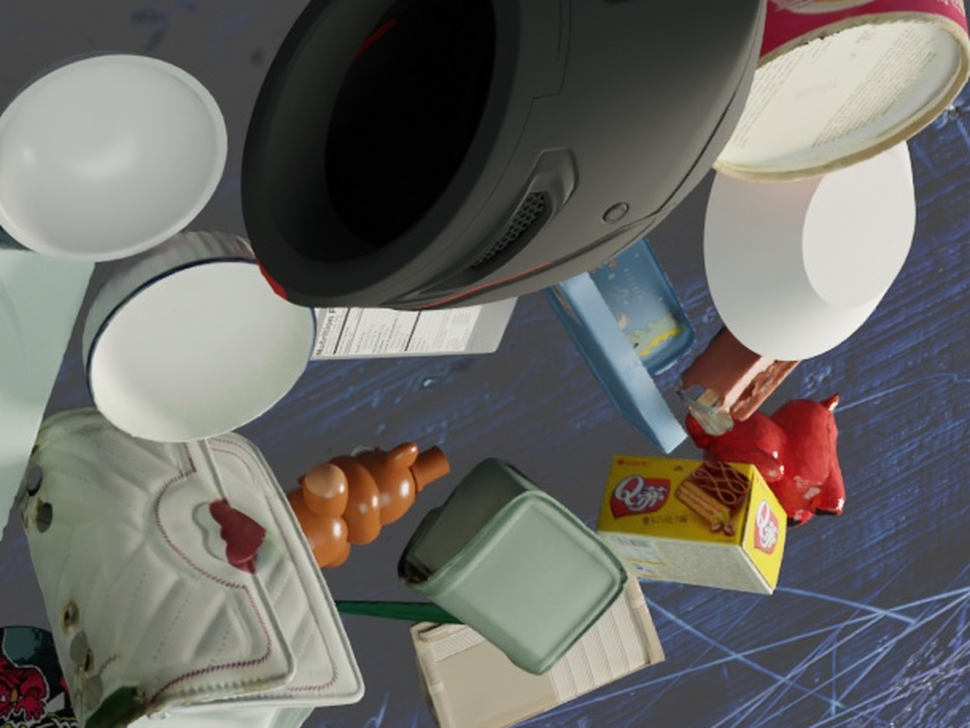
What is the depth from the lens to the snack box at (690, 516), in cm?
100.4
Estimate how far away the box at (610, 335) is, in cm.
87.1
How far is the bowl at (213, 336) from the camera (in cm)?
74.0
